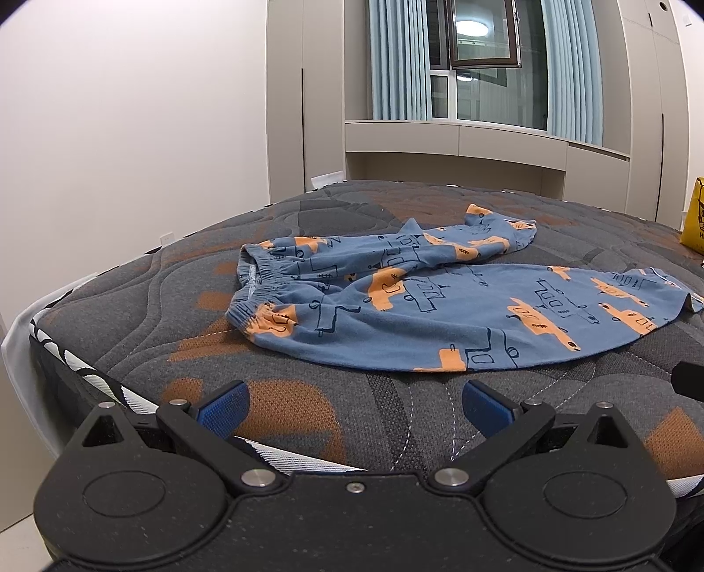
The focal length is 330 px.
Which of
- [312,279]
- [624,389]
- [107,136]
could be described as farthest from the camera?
[107,136]

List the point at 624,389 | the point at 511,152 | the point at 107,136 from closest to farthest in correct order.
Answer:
the point at 624,389 < the point at 107,136 < the point at 511,152

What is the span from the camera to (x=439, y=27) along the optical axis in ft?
6.112

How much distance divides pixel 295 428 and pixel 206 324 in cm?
14.4

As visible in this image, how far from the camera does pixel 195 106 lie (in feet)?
4.305

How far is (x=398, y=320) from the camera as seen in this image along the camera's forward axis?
23.3 cm

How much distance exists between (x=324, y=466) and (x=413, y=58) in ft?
8.278

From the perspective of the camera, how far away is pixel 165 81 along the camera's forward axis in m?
1.079

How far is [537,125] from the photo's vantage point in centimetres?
210.1

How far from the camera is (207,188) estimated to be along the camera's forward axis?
1.553 m

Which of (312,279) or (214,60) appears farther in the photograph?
(214,60)

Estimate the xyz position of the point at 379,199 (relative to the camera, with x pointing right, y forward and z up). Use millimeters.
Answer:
(59, 926, 306)

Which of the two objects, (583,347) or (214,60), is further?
(214,60)

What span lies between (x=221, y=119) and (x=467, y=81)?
1.873 metres

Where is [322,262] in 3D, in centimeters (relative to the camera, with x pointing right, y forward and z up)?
(-3.6, 32.9, 4.2)

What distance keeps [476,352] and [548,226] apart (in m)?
0.660

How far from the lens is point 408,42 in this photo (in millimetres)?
1789

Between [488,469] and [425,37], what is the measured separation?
2604 millimetres

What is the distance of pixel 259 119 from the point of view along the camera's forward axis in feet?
5.958

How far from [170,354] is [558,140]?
207.8cm

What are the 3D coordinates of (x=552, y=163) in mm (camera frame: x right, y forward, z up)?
(1139, 1564, 823)

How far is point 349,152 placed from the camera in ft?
6.338
